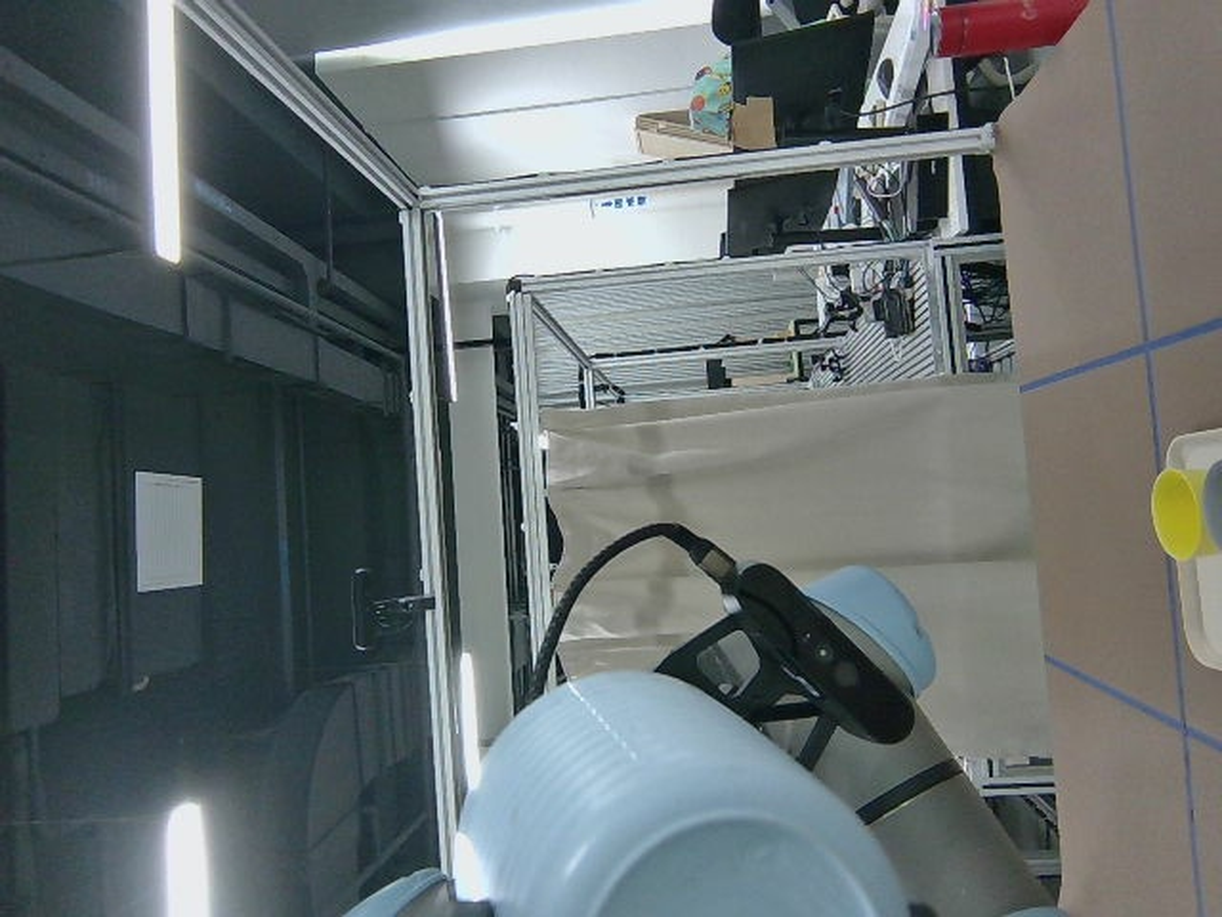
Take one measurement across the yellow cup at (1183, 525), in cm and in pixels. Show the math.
Actual span ≈ 7.3 cm
Edges: (1175, 469), (1189, 558)
Apparent span = sqrt((1189 - 1175)^2 + (558 - 469)^2) = 90 px
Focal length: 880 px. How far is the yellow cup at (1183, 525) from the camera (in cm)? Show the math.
Distance = focal length * actual span / apparent span = 880 * 7.3 / 90 = 71.4 cm
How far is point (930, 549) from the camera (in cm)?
187.3
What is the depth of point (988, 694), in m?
1.829
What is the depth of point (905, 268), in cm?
209.0
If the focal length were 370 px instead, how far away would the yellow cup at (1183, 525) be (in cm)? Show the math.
Distance = focal length * actual span / apparent span = 370 * 7.3 / 90 = 30.0 cm
